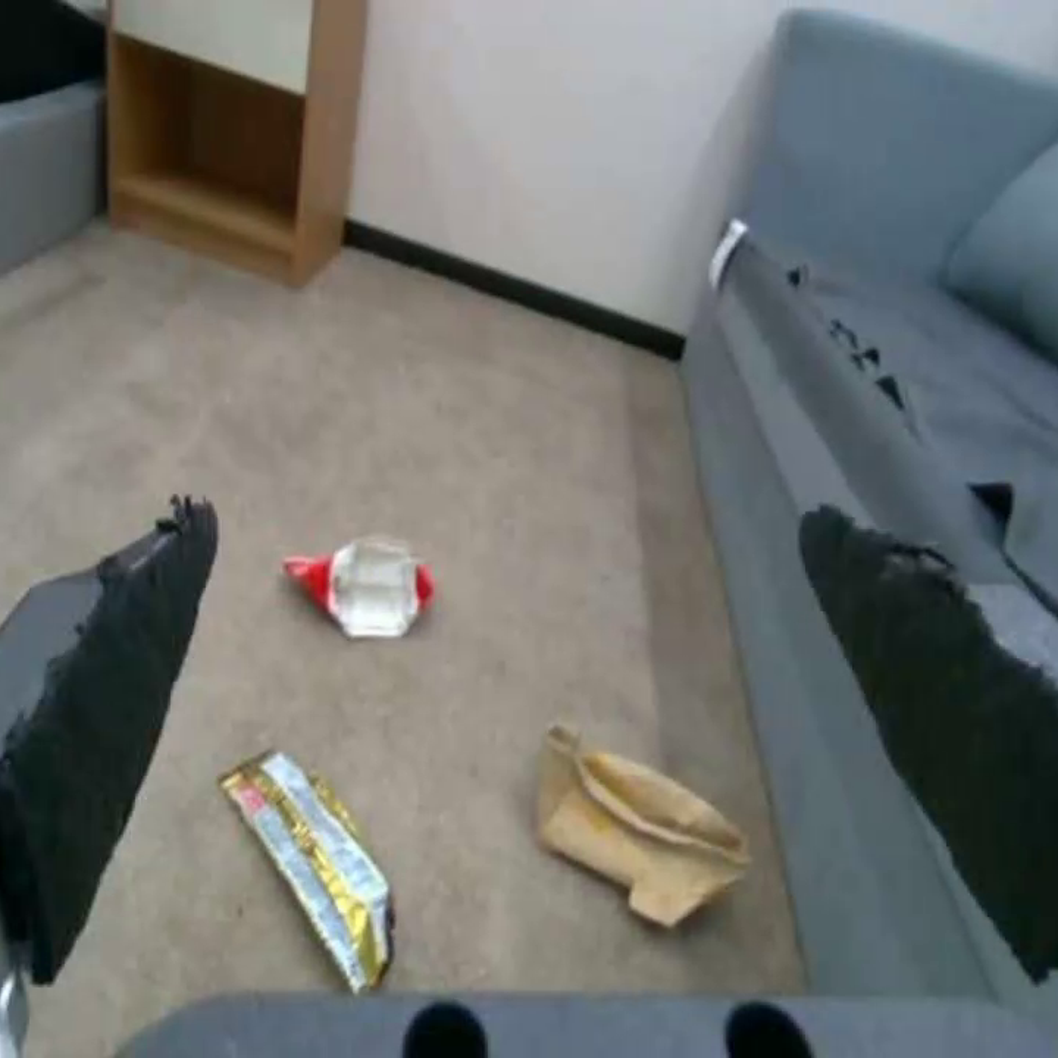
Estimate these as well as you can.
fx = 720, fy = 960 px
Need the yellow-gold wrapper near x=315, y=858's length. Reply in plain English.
Roughly 18.1 centimeters at its longest.
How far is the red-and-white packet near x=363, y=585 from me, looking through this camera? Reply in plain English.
76.0 centimeters from the camera.
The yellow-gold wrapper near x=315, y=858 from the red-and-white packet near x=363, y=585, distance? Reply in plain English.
Roughly 26.2 centimeters in a straight line.
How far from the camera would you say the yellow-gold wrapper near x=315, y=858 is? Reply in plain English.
Roughly 54.2 centimeters from the viewpoint.
